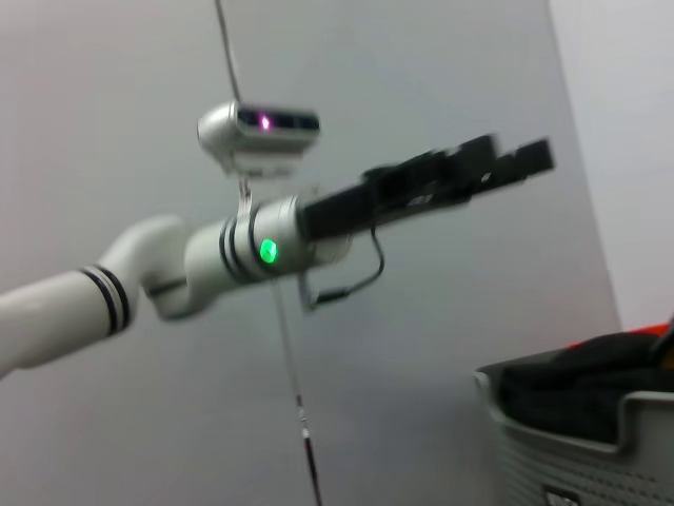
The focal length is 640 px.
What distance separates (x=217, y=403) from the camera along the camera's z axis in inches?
27.15

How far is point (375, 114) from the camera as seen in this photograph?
76.9 cm

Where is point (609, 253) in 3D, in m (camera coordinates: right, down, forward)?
(0.327, -0.002, 0.792)

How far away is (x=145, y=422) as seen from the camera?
67.2 cm

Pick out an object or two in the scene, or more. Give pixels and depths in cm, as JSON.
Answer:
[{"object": "storage box", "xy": [569, 442], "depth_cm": 44.4}, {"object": "towel", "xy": [620, 341], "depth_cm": 52.8}]

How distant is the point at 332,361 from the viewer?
0.723 m

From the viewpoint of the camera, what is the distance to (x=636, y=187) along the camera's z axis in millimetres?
738

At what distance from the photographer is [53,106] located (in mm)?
684

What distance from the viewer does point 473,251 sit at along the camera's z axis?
783 millimetres

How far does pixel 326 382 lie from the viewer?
718mm

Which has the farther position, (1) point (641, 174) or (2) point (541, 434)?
(1) point (641, 174)

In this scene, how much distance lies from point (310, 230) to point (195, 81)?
36.8cm

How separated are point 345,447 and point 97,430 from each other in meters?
0.263

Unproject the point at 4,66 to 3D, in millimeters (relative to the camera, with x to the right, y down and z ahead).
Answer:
(-356, -197, 674)

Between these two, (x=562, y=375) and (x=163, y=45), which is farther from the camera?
(x=163, y=45)

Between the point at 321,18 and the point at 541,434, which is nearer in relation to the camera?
the point at 541,434

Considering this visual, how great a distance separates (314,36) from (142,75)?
20.0 centimetres

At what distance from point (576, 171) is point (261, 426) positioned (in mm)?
502
